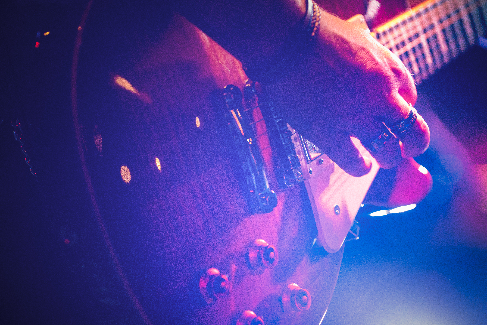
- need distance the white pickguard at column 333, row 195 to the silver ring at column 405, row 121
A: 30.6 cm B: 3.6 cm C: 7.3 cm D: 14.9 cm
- C
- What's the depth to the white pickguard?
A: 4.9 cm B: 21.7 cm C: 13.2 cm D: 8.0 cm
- B
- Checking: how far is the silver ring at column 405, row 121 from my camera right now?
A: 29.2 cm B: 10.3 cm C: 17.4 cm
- C
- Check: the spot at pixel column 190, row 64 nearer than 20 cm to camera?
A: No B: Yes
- B
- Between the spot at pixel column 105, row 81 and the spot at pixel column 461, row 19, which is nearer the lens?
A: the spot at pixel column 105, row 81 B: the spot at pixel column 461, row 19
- A
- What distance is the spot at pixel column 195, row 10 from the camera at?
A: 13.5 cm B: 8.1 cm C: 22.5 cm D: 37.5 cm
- A
